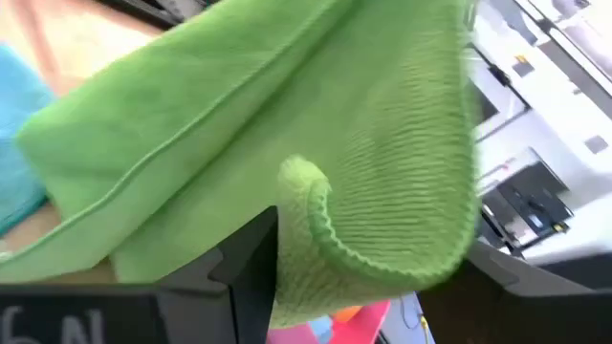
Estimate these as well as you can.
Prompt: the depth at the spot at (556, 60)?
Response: Approx. 10.7 feet.

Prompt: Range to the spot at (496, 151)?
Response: Approx. 11.9 feet.

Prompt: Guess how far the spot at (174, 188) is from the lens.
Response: Approx. 0.5 feet.

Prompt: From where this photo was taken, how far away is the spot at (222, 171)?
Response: Approx. 0.5 feet.

